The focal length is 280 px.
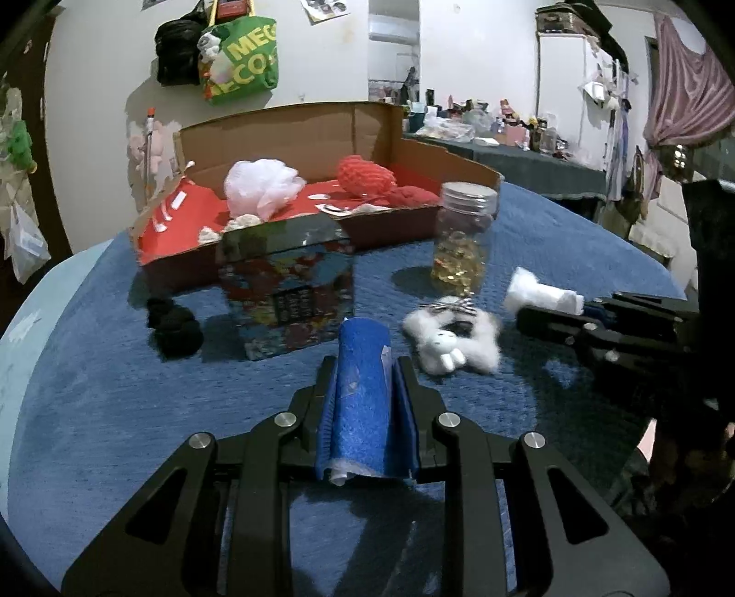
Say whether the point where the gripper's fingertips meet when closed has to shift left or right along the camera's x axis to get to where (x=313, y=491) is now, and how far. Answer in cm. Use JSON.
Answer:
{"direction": "left", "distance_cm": 2.1}

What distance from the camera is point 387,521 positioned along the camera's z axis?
8.4cm

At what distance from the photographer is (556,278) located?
0.22m

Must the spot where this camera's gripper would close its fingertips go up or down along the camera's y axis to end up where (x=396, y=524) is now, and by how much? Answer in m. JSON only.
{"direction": "down", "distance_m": 0.056}

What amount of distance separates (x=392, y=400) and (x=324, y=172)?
0.43 metres

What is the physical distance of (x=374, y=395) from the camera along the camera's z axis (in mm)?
97

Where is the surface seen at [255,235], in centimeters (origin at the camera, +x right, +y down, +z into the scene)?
(-5.7, -3.0, 13.9)

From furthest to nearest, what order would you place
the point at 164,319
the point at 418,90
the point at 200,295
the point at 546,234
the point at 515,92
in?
the point at 515,92, the point at 418,90, the point at 546,234, the point at 200,295, the point at 164,319

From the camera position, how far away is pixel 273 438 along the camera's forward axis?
0.216ft

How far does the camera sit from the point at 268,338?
149 mm

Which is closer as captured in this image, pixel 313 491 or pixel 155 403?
pixel 313 491

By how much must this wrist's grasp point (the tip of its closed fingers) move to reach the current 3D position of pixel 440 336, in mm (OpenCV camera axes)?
(40, -12, 14)

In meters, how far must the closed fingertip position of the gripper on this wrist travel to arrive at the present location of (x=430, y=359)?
0.04

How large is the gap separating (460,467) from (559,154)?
64.51 inches

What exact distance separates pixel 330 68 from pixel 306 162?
103.1cm

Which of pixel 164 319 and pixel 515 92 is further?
pixel 515 92

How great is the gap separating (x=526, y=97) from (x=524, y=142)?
62.7 centimetres

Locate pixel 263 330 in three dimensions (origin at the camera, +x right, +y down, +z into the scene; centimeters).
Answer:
(-5.4, 2.0, 14.5)

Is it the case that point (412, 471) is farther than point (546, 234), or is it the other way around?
point (546, 234)

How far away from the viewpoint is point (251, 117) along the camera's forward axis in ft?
1.13

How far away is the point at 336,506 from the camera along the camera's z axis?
9.0 cm

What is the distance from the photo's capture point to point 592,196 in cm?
116.2

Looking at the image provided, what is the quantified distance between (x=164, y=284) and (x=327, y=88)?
1.30 meters

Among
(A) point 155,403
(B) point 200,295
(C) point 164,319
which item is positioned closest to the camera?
(A) point 155,403

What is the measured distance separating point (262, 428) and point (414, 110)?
1.45m

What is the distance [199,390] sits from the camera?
0.13m

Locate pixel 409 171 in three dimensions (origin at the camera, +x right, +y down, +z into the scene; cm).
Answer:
(7.1, -19.6, 42.2)
